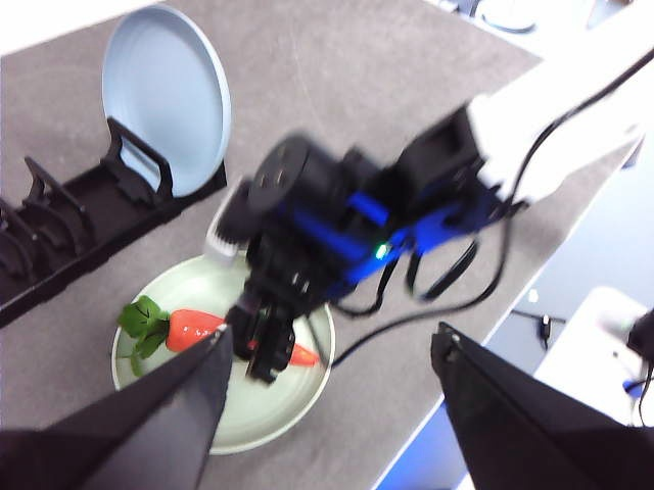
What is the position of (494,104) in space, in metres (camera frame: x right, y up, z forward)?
(0.094, 0.083, 0.274)

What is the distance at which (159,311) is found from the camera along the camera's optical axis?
17.47 inches

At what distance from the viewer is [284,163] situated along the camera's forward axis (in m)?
0.288

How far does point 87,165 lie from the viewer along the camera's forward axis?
0.575 meters

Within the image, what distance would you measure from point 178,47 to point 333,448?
1.406 ft

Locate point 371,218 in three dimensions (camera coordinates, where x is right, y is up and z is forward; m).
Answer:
(0.024, 0.017, 0.297)

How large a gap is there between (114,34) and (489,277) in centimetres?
49.3

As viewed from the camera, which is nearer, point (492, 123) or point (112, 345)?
point (492, 123)

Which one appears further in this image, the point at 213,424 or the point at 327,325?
the point at 327,325

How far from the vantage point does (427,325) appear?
487 millimetres

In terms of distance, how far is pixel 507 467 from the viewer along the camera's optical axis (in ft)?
0.297

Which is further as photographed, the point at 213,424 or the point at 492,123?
the point at 492,123

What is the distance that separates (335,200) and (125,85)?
38.5cm

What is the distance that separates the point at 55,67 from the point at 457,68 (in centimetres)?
62.4

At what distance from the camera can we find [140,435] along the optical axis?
80 mm

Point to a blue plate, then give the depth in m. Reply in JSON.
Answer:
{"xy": [169, 97], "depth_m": 0.521}

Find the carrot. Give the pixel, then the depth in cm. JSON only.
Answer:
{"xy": [189, 329], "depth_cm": 41.8}

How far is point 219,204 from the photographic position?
0.558m

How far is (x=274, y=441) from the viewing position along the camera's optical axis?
1.330ft
